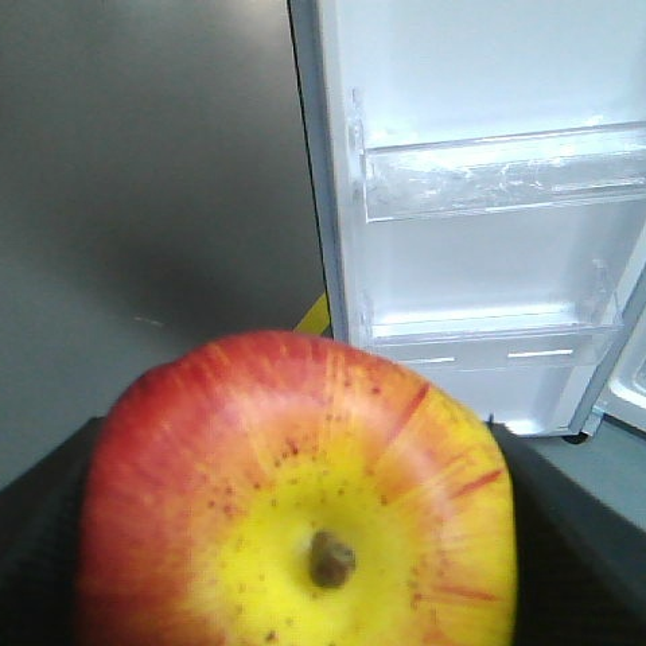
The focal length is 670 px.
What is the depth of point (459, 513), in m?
0.09
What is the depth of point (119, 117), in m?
1.86
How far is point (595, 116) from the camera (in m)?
0.59
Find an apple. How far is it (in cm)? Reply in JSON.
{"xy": [291, 491], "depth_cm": 9.3}
